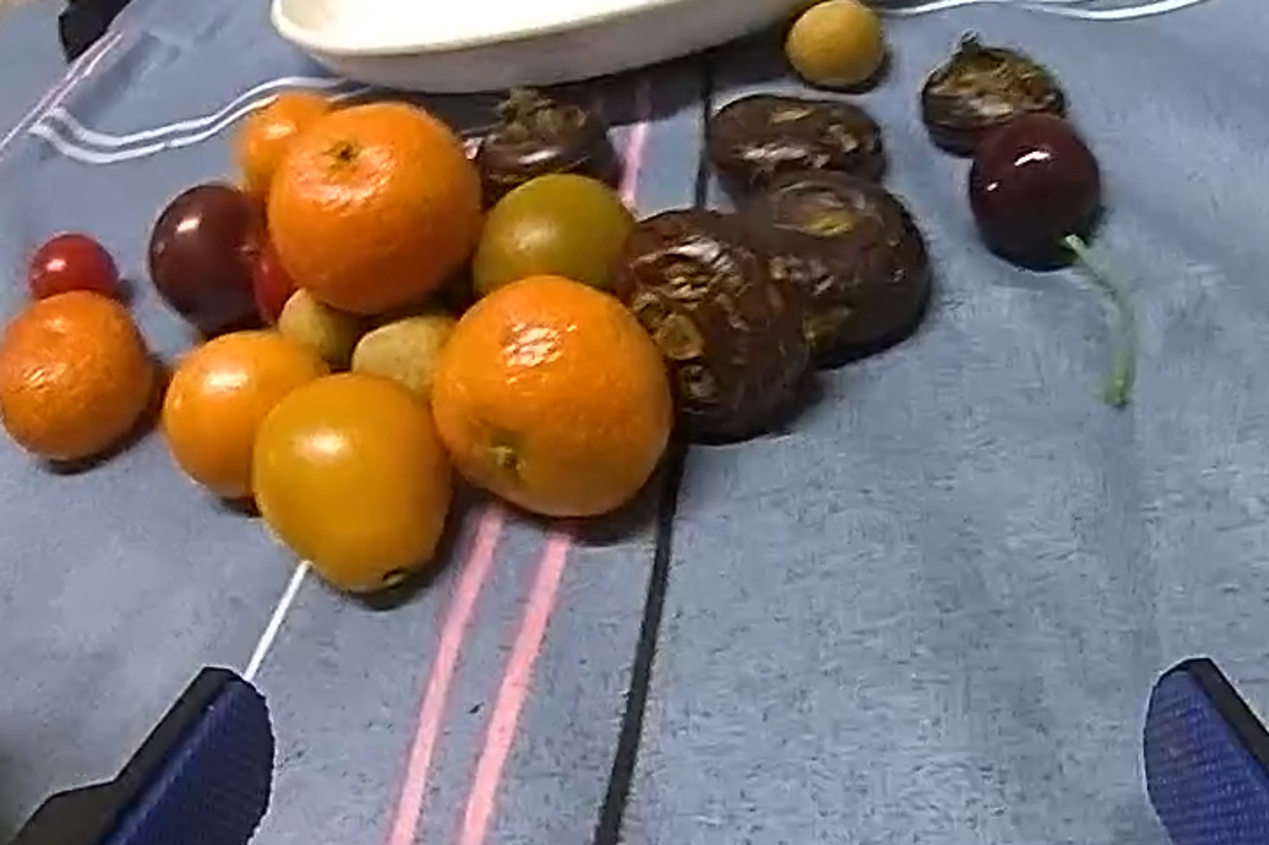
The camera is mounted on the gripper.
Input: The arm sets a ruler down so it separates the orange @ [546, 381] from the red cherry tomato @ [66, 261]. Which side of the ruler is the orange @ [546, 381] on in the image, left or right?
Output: Right
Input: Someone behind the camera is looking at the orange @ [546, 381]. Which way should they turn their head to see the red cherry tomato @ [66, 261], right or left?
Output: Left
